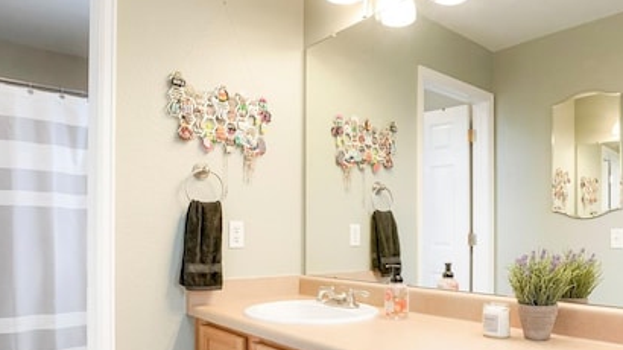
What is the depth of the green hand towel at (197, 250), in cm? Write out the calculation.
Edge pixels: (200, 200), (200, 290)
True span ≈ 35.2 cm
Span in pixels = 290 − 200 = 90 px
Focal length ≈ 480 px
Distance from the camera = focal length × true span ÷ span in pixels = 480 × 35.2 ÷ 90 = 187.7 cm
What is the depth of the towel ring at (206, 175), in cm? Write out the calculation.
Edge pixels: (190, 171), (226, 193)
True span ≈ 17.3 cm
Span in pixels = √((226 − 190)² + (193 − 171)²) = 42 px
Distance from the camera = focal length × true span ÷ span in pixels = 480 × 17.3 ÷ 42 = 197.7 cm
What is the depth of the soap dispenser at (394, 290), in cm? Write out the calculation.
Edge pixels: (396, 263), (396, 318)
True span ≈ 19.3 cm
Span in pixels = 318 − 263 = 55 px
Distance from the camera = focal length × true span ÷ span in pixels = 480 × 19.3 ÷ 55 = 168.4 cm
